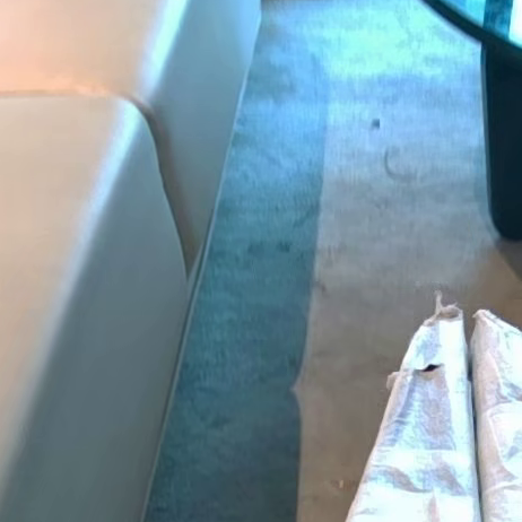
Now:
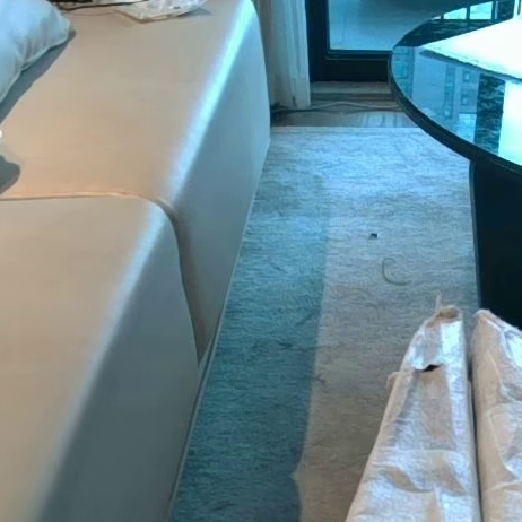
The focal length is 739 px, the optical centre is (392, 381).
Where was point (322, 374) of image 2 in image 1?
[322, 279]
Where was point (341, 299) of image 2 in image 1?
[342, 196]
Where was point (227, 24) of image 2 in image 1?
out of view
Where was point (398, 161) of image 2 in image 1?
[402, 36]
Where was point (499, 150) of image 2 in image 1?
[513, 35]
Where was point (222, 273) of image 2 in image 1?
[209, 175]
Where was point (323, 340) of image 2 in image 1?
[323, 242]
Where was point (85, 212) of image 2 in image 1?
[49, 114]
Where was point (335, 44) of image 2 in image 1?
out of view
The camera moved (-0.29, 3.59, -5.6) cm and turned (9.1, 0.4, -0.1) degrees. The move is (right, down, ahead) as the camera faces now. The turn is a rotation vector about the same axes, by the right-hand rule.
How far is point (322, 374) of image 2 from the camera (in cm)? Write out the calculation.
In image 1: (322, 279)
Lens distortion: small
With the camera's turn undone = (322, 279) rotated by (-9.1, -0.4, 0.1) degrees = (318, 397)
Parallax in y = 397 - 374 = 23 px
Pixels from centre = 397 - 381 = 16 px
Depth = (focal length · move down - pixels from centre · move ahead) / parallax = (739 · 3.59 - 16 · (-5.6)) / 23 = (2653.01 - (-89.6)) / 23 = 2742.61 / 23 = 119.2 cm
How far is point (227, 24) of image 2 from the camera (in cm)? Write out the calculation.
In image 1: out of view, so can't triangulate
Depth by eye ≈ 121.4 cm
